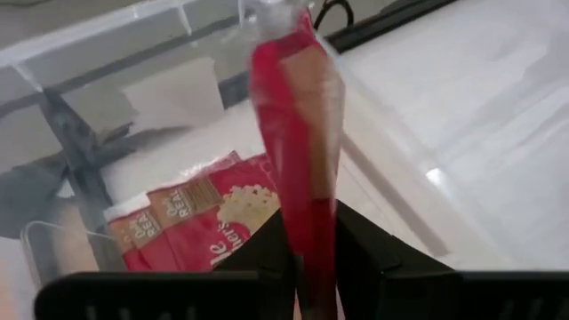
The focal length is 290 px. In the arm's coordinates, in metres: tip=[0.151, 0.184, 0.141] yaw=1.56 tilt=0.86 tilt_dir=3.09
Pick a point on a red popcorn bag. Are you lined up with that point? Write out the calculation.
Red popcorn bag: at (305, 159)
Where the gripper would land if it went straight down: (313, 213)
Error right in the picture ~ -0.007 m
Error up in the picture ~ 0.000 m
Picture right, in the arm's axes = (cos(yaw), sin(yaw)) = (cos(1.56), sin(1.56)) = (0.011, 1.000)
Picture up, in the arm's axes = (-sin(yaw), cos(yaw)) = (-1.000, 0.011)
Move = error right * picture right + error up * picture up = -0.007 * (0.011, 1.000) + 0.000 * (-1.000, 0.011) = (0.000, -0.007) m
New position = tip + move = (0.151, 0.184) + (0.000, -0.007) = (0.151, 0.177) m
Distance to move = sqrt(0.000**2 + (-0.007)**2) = 0.007 m
Lined up (within 0.02 m)? 0.007 < 0.02, so yes
